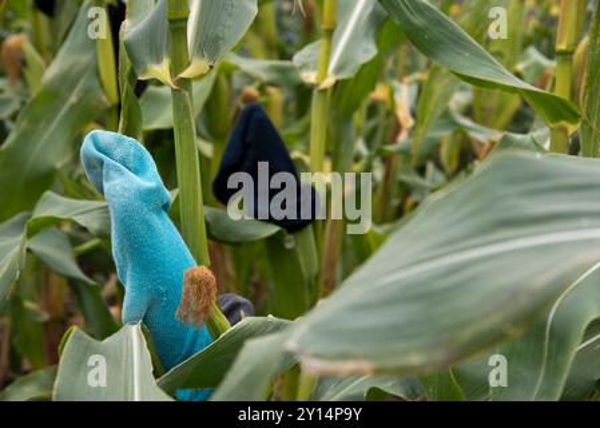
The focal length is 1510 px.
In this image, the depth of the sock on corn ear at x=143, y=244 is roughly 146 centimetres.
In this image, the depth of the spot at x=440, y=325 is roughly 109 centimetres.
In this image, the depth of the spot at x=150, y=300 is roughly 148 centimetres.
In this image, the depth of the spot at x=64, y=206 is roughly 193 centimetres.
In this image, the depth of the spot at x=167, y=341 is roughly 152 centimetres.
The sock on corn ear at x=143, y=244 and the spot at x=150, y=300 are 6 centimetres apart.
